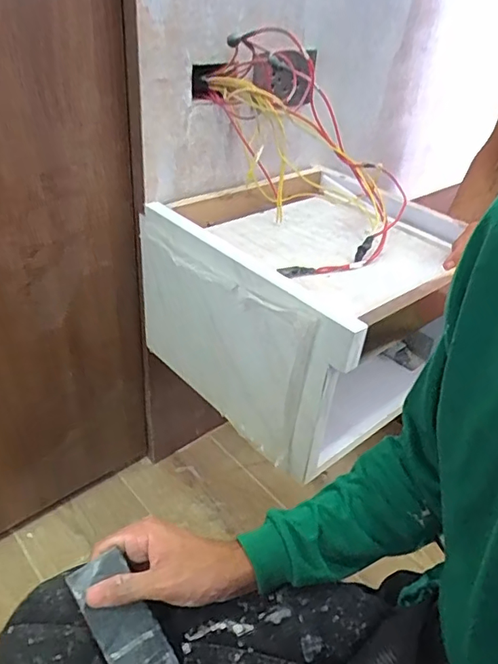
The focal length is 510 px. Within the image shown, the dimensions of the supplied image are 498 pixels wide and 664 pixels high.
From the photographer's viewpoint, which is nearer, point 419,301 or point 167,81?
point 419,301

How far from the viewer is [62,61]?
515 millimetres

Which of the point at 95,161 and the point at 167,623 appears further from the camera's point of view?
the point at 95,161

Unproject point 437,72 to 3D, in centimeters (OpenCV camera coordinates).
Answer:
(34.5, -47.3, 93.6)

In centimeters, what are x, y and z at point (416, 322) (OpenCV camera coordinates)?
(18.7, -1.1, 57.1)

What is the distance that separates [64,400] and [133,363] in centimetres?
12.6

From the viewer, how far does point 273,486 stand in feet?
3.356

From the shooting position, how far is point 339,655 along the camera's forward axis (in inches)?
17.18

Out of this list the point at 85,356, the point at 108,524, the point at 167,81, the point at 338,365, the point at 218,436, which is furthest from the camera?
the point at 218,436

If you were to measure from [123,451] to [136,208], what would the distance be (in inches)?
19.04

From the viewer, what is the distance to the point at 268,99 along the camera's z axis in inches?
25.68

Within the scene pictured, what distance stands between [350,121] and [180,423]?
626mm

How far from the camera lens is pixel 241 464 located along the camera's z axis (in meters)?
1.066

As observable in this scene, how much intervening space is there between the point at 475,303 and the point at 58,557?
0.795m

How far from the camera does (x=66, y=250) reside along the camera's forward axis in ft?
2.225

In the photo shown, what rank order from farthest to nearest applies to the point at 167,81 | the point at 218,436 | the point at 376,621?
1. the point at 218,436
2. the point at 167,81
3. the point at 376,621

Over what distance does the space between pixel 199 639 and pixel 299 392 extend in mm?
261

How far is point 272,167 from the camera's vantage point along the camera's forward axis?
0.775m

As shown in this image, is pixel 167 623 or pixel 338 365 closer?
pixel 167 623

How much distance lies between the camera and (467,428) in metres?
0.319

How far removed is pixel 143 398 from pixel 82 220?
1.197 feet

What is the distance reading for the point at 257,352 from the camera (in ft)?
2.033

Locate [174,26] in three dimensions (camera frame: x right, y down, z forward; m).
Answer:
(-0.086, -0.349, 0.585)
